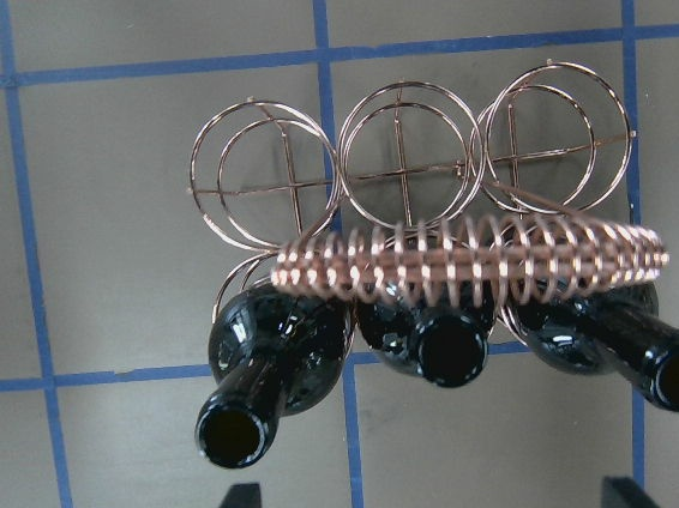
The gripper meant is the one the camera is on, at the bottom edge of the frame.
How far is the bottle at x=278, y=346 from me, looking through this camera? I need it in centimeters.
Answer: 24.6 centimetres
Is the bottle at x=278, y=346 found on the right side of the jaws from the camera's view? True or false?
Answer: false
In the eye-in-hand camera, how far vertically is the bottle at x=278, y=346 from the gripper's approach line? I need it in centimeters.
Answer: 2.4 centimetres up
